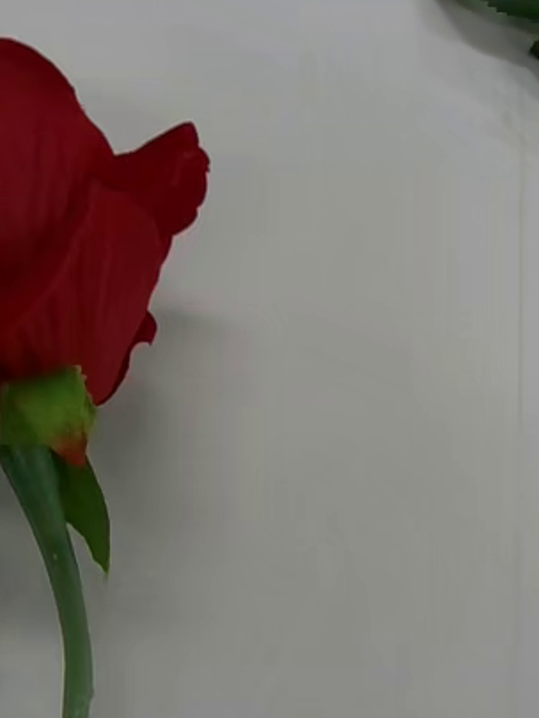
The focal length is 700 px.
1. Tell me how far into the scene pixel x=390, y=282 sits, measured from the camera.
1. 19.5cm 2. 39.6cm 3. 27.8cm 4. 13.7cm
1.
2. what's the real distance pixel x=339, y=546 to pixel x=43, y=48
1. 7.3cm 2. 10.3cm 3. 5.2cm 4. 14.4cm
4.
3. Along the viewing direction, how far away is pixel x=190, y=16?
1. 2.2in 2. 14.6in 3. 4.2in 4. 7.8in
4.
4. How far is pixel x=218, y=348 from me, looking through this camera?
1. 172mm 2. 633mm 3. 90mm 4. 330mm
1.
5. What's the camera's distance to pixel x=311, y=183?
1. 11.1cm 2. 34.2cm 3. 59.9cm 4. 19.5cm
4.
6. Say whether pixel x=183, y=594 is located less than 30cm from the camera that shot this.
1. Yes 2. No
1.
